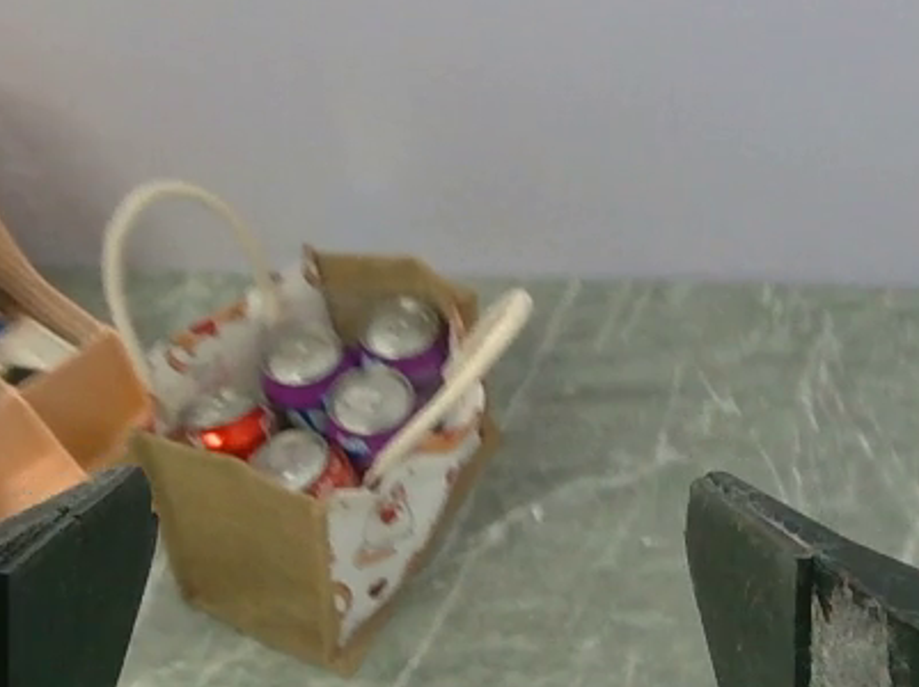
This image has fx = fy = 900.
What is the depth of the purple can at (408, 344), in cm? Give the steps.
Actual span ≈ 4.8 cm
Opposite edges: (395, 366), (433, 306)
Span in the image = √((433 - 395)² + (366 - 306)²) = 71 px
Distance = focal length · actual span / span in the image = 900 · 4.8 / 71 = 60.8 cm
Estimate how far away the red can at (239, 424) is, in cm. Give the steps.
Actual span ≈ 5.7 cm
Opposite edges: (186, 407), (269, 434)
Span in the image = √((269 - 186)² + (434 - 407)²) = 87 px
Distance = focal length · actual span / span in the image = 900 · 5.7 / 87 = 59.0 cm
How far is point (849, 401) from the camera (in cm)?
67.2
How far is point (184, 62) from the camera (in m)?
0.704
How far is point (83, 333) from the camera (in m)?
0.727
